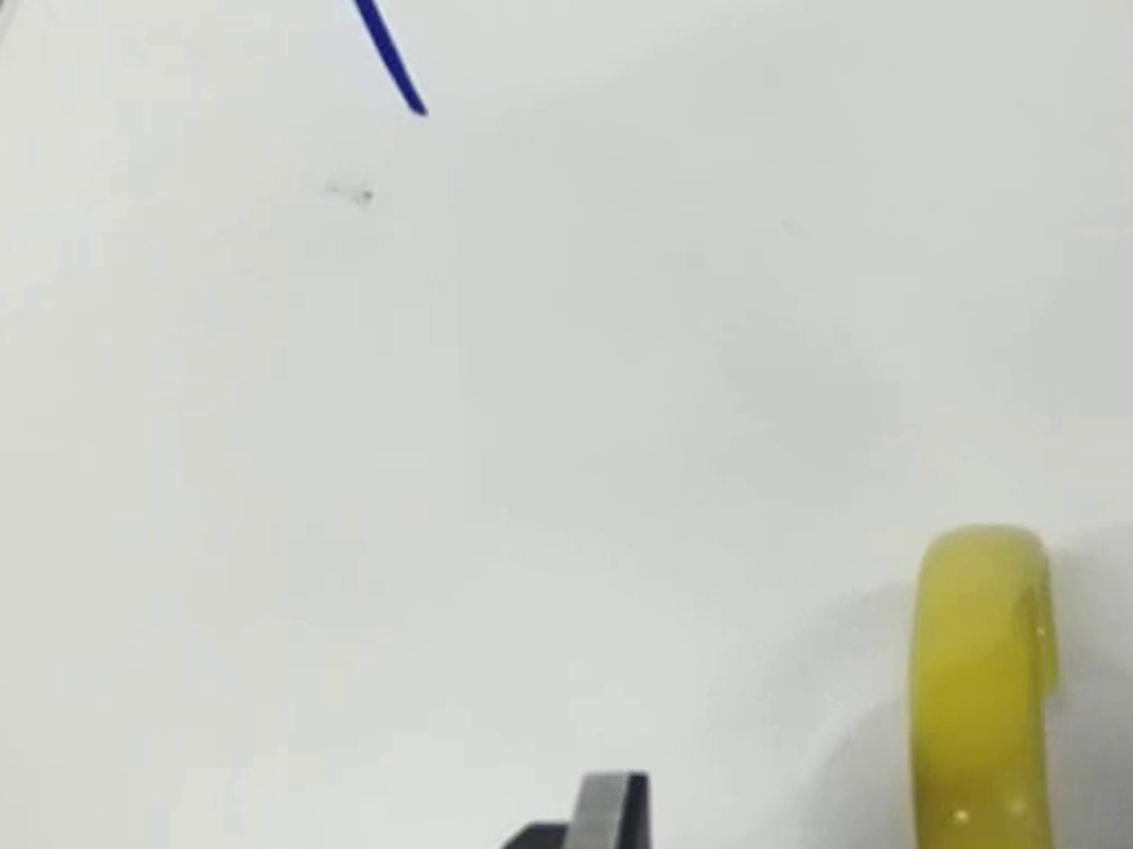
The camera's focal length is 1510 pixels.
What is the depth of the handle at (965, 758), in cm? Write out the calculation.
Physical size ~ 1.5 cm
Endpoints: (910, 761), (1046, 756)
Size in pixels = sqrt((1046 - 910)**2 + (761 - 756)**2) = 136 px
Depth = focal length * physical size / size in pixels = 1510 * 1.5 / 136 = 16.7 cm
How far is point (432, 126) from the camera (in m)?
0.222
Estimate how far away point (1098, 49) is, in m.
0.204
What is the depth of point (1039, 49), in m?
0.205
